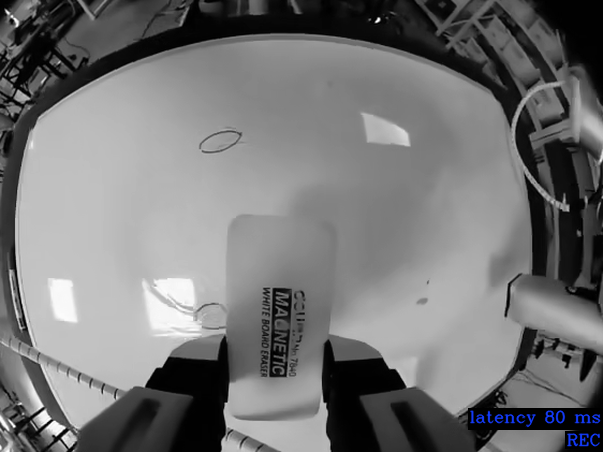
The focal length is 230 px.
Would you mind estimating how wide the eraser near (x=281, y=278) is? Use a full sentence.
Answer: The eraser near (x=281, y=278) is roughly 4.4 centimetres across.
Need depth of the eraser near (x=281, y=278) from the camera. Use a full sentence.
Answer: The eraser near (x=281, y=278) is at a depth of 9.1 centimetres.
